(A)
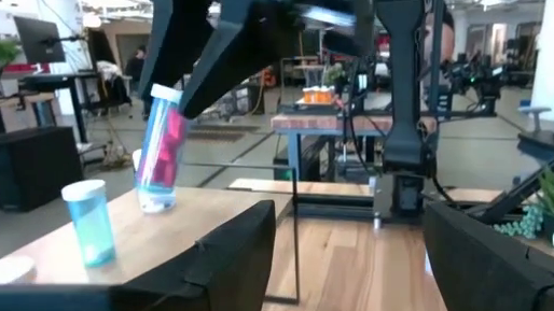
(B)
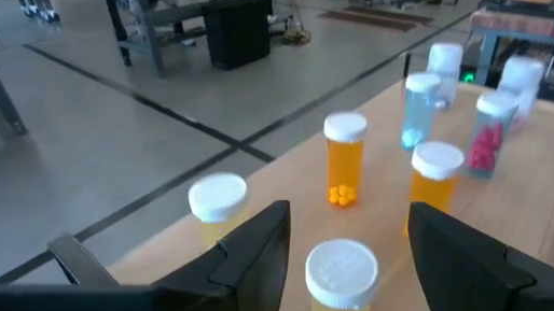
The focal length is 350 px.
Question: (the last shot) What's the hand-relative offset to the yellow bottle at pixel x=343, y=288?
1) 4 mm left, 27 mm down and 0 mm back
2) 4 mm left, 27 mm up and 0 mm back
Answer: 1)

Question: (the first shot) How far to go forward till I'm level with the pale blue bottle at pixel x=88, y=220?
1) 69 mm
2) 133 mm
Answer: 2)

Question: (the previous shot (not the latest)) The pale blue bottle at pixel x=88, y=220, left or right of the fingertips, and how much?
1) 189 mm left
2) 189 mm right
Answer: 1)

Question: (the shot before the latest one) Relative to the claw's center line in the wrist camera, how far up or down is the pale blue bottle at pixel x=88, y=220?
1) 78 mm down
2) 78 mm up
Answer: 1)

